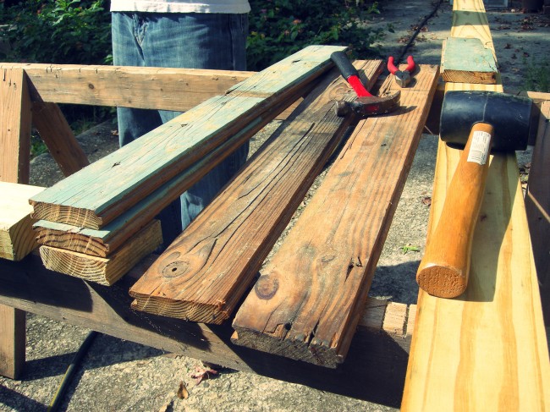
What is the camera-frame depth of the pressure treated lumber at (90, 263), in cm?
120.3
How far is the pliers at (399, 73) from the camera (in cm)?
232.8
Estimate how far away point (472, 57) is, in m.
2.295
